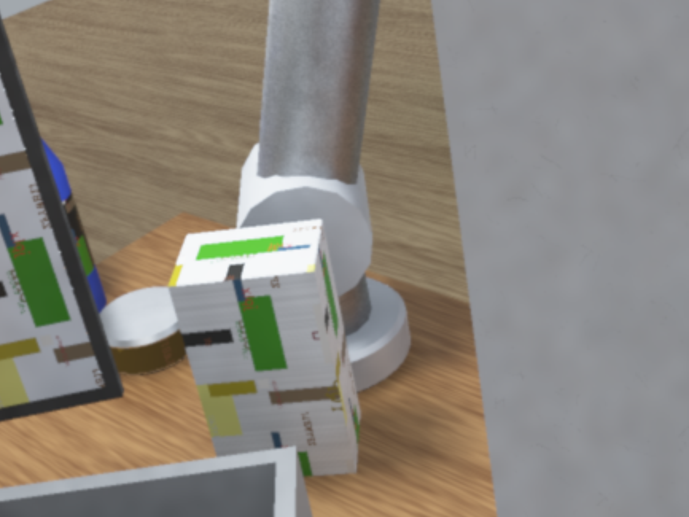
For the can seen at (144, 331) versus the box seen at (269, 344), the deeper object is the can.
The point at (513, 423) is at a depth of thirty-seven centimetres.
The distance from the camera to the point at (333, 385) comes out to sixty-eight centimetres.
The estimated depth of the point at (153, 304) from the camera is eighty-eight centimetres.
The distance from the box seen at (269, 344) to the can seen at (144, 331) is twenty-one centimetres.
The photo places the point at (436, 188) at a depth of two hundred ninety-six centimetres.
